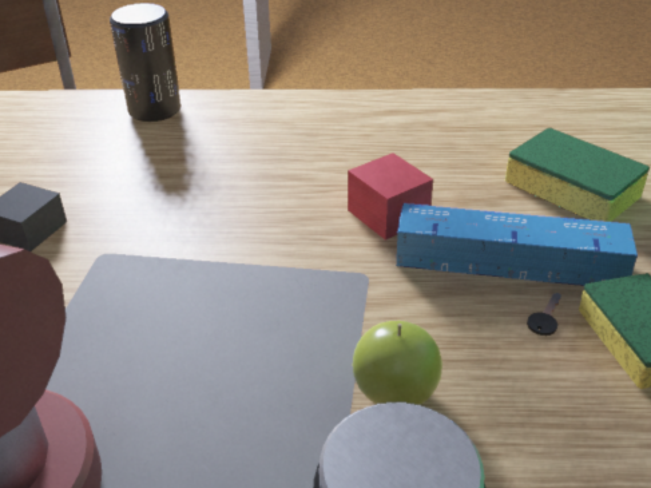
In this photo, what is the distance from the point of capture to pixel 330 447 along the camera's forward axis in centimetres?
37.2

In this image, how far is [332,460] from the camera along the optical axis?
14.40 inches

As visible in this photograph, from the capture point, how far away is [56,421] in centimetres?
49.2

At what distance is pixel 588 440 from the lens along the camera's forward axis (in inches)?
20.40

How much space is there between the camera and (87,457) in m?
0.471

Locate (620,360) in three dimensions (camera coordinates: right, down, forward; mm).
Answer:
(223, 87, 568)

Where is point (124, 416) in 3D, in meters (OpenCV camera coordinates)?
(-0.144, 0.124, 0.539)

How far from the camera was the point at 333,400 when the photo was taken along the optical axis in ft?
1.799

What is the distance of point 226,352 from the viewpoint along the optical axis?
588 mm

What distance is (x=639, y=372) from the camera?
0.547 meters

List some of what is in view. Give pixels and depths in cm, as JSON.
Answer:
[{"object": "sponge", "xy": [576, 175], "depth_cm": 71.6}, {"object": "can", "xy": [146, 62], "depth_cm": 83.8}, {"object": "box", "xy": [513, 245], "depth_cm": 63.1}]
